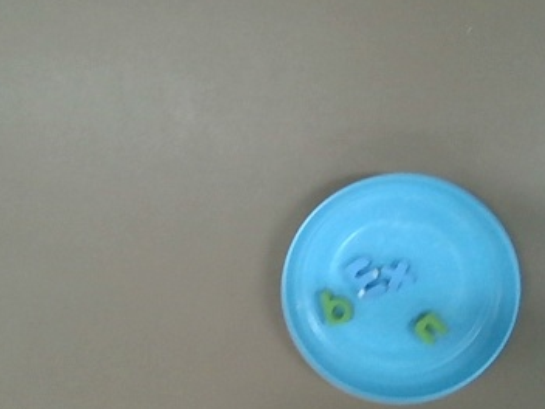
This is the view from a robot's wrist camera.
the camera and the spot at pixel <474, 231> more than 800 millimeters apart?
Nope
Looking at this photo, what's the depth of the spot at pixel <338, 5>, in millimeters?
About 528 millimeters
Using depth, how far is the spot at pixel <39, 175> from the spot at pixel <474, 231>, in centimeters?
About 39.9 centimeters
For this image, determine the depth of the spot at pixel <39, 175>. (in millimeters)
About 562 millimeters
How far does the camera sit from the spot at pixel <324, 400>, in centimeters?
About 55.6 centimeters
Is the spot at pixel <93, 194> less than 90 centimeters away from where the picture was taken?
Yep
